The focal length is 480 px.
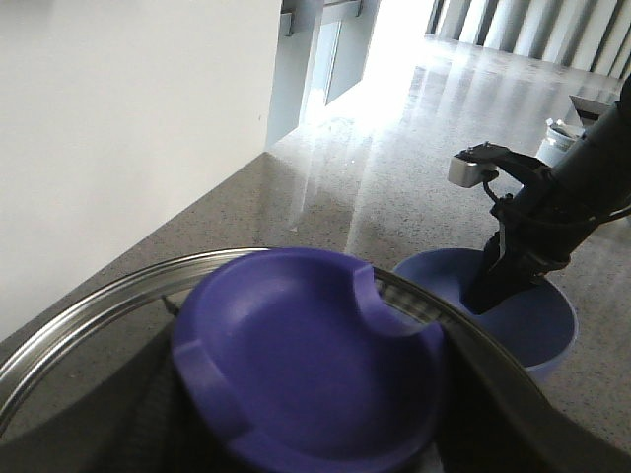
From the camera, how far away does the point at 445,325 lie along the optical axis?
0.111 meters

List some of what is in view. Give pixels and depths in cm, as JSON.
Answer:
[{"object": "light-blue bowl", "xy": [542, 326], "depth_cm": 41.9}, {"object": "white wall", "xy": [118, 128], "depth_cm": 42.7}]

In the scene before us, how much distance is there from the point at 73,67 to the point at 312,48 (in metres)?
1.327

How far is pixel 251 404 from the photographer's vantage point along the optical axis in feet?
0.330

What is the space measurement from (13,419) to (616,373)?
20.56 inches

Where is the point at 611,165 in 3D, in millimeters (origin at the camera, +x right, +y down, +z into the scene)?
(222, -39, 368)

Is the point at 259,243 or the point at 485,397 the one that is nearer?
the point at 485,397

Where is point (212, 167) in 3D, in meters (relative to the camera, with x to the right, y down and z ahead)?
(-0.134, -0.064, 0.628)

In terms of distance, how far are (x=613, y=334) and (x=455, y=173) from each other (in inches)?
11.03

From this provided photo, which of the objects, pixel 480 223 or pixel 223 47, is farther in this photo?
pixel 480 223

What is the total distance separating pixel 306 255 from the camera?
127 mm

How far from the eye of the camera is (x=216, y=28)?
52.7 cm

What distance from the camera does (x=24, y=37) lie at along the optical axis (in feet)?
1.023

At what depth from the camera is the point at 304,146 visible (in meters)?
0.834

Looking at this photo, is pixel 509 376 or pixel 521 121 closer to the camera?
pixel 509 376

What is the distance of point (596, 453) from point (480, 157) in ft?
1.257

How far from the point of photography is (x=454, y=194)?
2.544ft

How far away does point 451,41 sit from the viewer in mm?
2183
